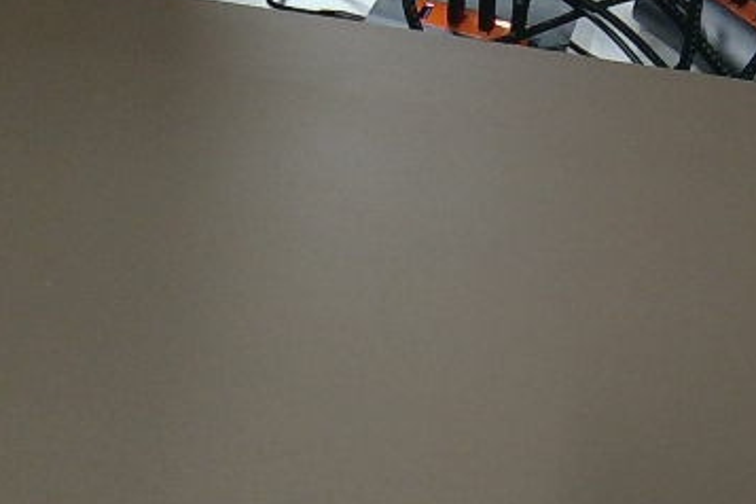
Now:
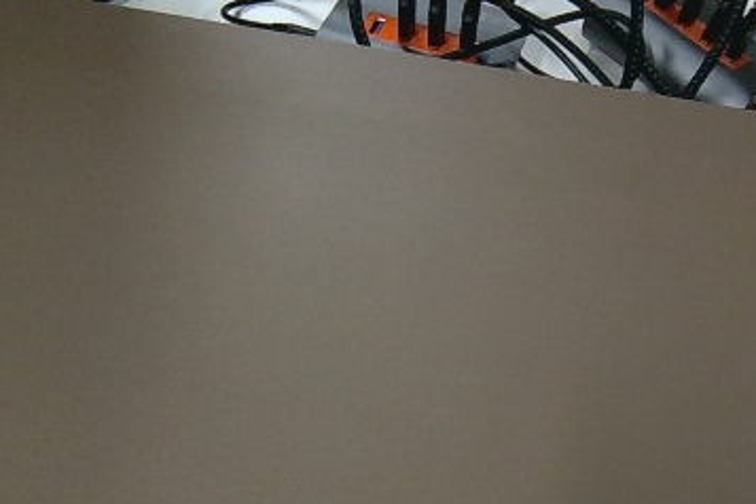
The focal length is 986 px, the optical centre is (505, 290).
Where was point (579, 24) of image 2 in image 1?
[630, 6]
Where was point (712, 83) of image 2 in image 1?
out of view
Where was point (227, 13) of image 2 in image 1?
[272, 0]
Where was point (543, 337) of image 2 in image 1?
[609, 325]
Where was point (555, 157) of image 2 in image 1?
[616, 141]
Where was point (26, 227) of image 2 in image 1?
[83, 219]
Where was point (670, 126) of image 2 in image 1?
[732, 108]
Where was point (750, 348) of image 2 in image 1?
out of view
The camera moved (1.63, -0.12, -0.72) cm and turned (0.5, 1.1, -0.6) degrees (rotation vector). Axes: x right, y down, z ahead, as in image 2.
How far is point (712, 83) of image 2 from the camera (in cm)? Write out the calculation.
Match in image 1: out of view, so can't triangulate
Estimated depth ~ 47.1 cm
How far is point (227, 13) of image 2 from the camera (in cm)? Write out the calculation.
Match in image 1: (272, 0)
Lens distortion: small
Without the rotation = (272, 0) rotated by (-0.5, -1.1, 0.6) degrees = (256, 5)
Shift in x = 256 - 227 = 29 px
Pixels from centre = 256 - 505 = -249 px
Depth = (focal length * move right - pixels from centre * move ahead) / shift = (986 * 1.63 - (-249) * (-0.72)) / 29 = (1607.18 - 179.28) / 29 = 1427.9 / 29 = 49.2 cm
